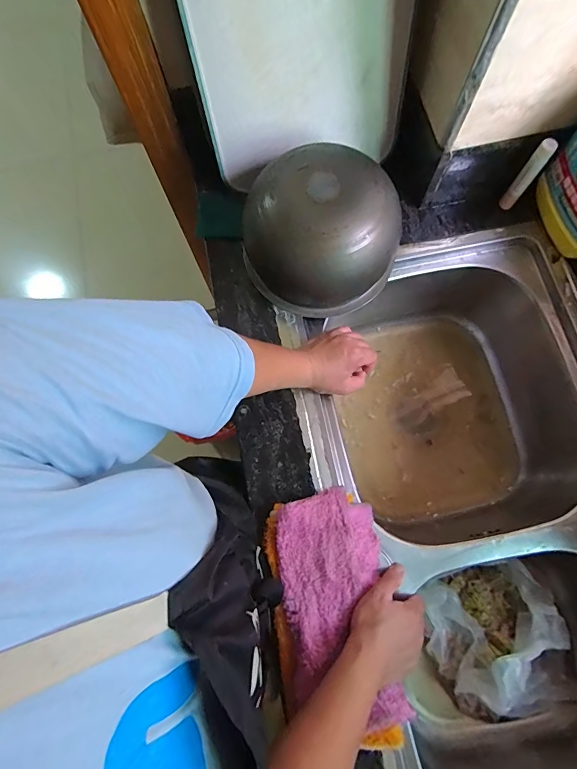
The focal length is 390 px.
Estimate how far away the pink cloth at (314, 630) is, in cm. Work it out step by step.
Opposite edges: (319, 492), (372, 751)
Physical span ≈ 31.2 cm
Span in pixels = sqrt((372 - 319)^2 + (751 - 492)^2) = 264 px
Depth = focal length * physical span / span in pixels = 390 * 31.2 / 264 = 46.1 cm
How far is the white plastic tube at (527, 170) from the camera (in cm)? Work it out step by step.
Opposite edges: (554, 139), (502, 210)
Physical span ≈ 12.6 cm
Span in pixels = sqrt((554 - 502)^2 + (210 - 139)^2) = 88 px
Depth = focal length * physical span / span in pixels = 390 * 12.6 / 88 = 55.8 cm
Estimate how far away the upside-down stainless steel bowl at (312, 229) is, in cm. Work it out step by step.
Opposite edges: (322, 142), (321, 317)
Physical span ≈ 24.1 cm
Span in pixels = sqrt((322 - 321)^2 + (317 - 142)^2) = 175 px
Depth = focal length * physical span / span in pixels = 390 * 24.1 / 175 = 53.7 cm
